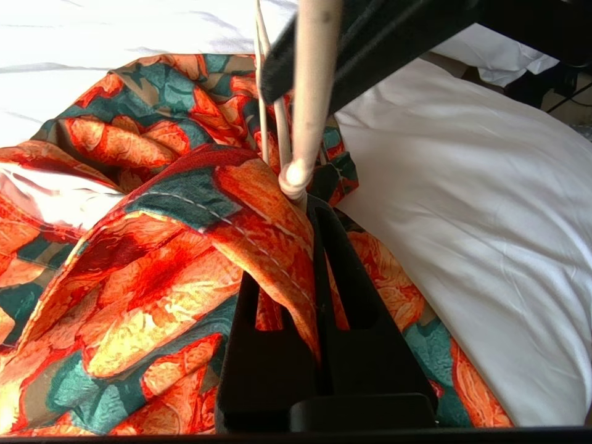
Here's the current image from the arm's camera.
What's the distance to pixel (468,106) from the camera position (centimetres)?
39.0 centimetres.
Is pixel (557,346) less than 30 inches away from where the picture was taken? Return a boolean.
True
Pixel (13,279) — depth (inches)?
8.7 inches.
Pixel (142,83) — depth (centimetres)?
29.1 centimetres.
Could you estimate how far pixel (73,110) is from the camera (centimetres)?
26.7 centimetres.
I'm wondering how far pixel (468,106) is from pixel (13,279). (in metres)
0.395 metres.
